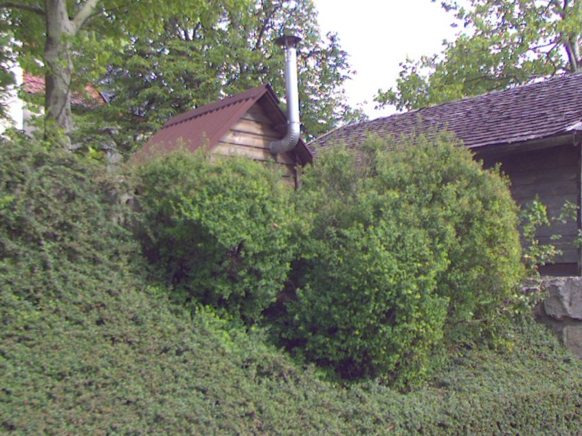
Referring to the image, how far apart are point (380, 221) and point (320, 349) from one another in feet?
2.89

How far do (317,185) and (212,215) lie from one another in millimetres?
1106

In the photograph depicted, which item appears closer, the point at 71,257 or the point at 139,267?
the point at 71,257

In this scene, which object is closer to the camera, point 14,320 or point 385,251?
point 14,320

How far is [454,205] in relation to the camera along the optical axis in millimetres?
4471

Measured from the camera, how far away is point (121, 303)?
3706 mm

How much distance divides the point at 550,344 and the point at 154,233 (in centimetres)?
370

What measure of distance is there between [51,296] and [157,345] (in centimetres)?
61

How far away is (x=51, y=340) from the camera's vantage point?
328 cm

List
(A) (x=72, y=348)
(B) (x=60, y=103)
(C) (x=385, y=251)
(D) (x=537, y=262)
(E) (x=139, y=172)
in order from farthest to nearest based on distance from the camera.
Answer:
(B) (x=60, y=103), (D) (x=537, y=262), (E) (x=139, y=172), (C) (x=385, y=251), (A) (x=72, y=348)

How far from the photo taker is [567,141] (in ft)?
22.1

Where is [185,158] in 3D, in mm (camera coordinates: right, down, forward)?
(-670, -355, 4317)

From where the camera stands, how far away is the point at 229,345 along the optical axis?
3912 mm

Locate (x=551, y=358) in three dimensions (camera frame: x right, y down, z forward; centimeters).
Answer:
(225, 116, 588)

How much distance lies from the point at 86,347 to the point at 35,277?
536 millimetres

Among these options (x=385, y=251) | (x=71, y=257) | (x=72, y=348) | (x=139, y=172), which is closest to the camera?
(x=72, y=348)

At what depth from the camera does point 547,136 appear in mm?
6520

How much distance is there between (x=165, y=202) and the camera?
4.25m

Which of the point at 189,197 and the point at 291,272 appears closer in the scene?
the point at 189,197

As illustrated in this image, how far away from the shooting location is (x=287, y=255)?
4.39m

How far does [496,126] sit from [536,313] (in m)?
2.10

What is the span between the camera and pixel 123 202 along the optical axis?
4333mm

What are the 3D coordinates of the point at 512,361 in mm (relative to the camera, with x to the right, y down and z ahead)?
(1768, 1103, 5422)
